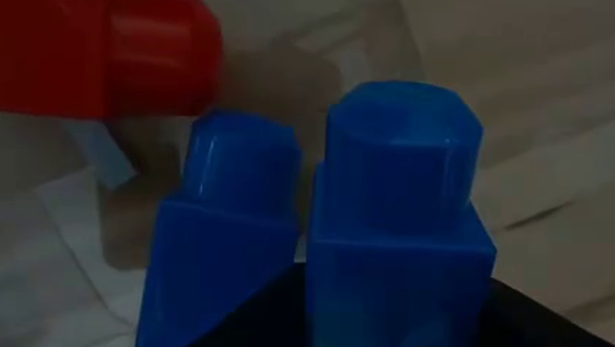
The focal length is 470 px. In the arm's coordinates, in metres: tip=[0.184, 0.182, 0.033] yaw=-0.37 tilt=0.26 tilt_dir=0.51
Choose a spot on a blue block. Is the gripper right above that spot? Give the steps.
Blue block: at (390, 247)
Where the gripper would land: (385, 288)
Error right in the picture ≈ -0.007 m
Error up in the picture ≈ 0.017 m
Picture right, in the arm's axes = (cos(yaw), sin(yaw)) = (cos(-0.37), sin(-0.37)) = (0.932, -0.362)
Picture up, in the arm's axes = (-sin(yaw), cos(yaw)) = (0.362, 0.932)
Move = error right × picture right + error up × picture up = -0.007 × (0.932, -0.362) + 0.017 × (0.362, 0.932) = (0.000, 0.018) m
Goal = tip + move = (0.184, 0.182) + (0.000, 0.018) = (0.184, 0.200) m
Distance to move = √(0.000² + 0.018²) = 0.018 m
Lined up (within 0.02 m)? 0.018 < 0.02, so yes
